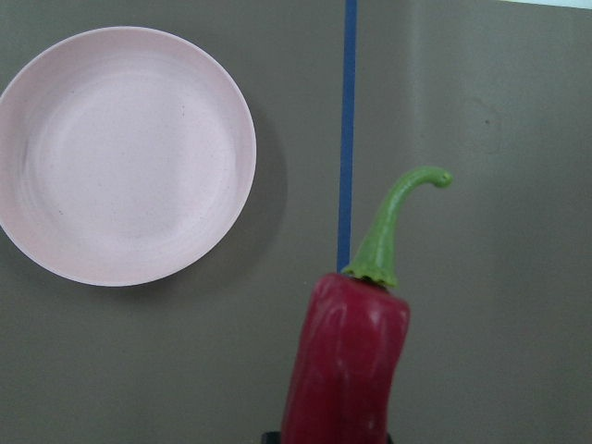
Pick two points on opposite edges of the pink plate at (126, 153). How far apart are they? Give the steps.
Physical span: about 20.1 cm
Edge pixels: (128, 27), (128, 285)
Span in the image = 285 - 27 = 258 px
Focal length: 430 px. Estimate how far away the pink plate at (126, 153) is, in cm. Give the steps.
Depth = focal length * physical span / span in the image = 430 * 20.1 / 258 = 33.5 cm
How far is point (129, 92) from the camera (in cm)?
35.1
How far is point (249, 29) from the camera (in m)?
0.369
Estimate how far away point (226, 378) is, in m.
0.324
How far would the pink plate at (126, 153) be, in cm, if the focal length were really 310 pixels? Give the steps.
Depth = focal length * physical span / span in the image = 310 * 20.1 / 258 = 24.2 cm
